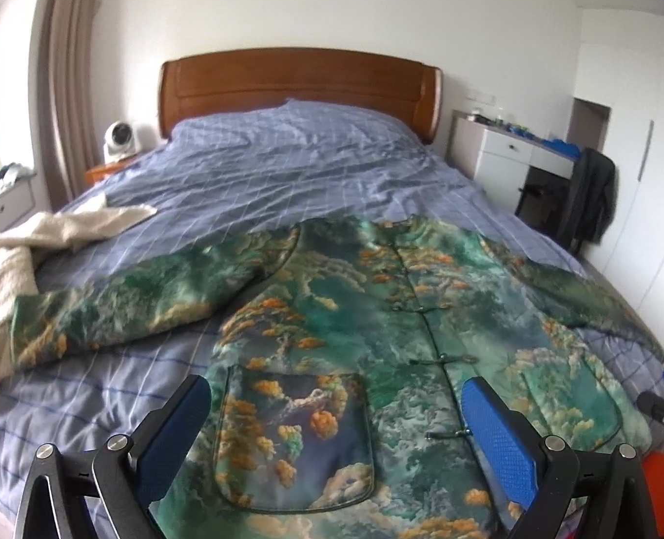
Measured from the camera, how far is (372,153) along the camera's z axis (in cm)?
128.1

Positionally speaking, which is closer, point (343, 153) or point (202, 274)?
point (202, 274)

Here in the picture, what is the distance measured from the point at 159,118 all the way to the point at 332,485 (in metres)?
2.074

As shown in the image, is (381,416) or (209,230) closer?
(381,416)

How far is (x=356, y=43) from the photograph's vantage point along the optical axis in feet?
4.949

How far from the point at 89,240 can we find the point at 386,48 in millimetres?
1919

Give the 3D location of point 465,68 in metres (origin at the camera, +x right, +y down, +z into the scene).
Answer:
(0.911, -1.417, 1.596)

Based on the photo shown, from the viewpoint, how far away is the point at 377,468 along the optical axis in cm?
20.6

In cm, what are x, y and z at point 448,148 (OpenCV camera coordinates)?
(82.5, -87.5, 192.1)

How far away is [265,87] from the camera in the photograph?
153.4 centimetres

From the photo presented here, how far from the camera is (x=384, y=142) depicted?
1.394 metres

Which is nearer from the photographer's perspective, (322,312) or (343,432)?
(343,432)

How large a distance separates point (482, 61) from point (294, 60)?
1298 millimetres

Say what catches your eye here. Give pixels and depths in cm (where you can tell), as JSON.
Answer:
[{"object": "bed", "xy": [287, 164], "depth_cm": 104.0}, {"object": "jacket", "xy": [385, 359], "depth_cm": 30.9}, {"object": "cream towel", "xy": [5, 261]}]

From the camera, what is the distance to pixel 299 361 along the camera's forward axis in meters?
0.297

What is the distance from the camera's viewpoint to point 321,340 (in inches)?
12.96

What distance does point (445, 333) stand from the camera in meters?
0.353

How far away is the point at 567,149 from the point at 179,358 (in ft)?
8.275
